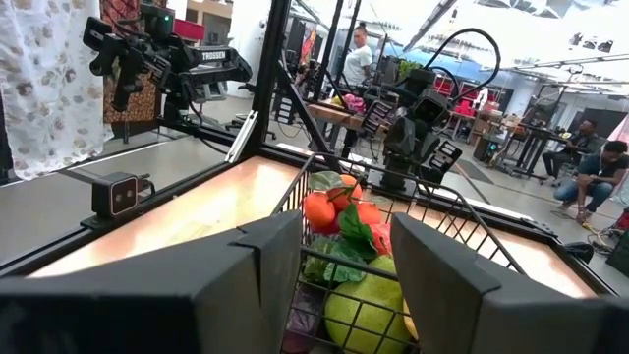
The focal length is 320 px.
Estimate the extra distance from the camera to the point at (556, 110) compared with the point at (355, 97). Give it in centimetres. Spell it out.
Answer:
two hundred seventeen centimetres
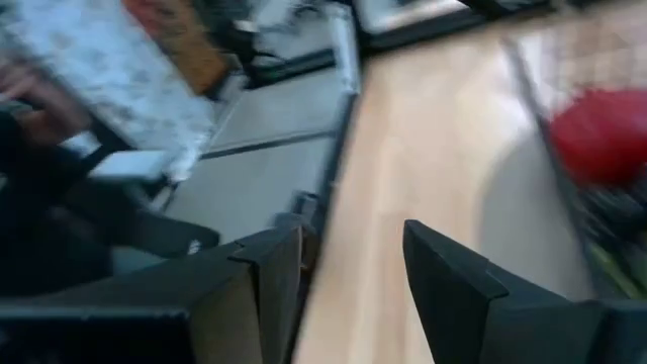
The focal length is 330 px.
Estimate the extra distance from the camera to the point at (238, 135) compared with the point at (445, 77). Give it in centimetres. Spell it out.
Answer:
two hundred three centimetres
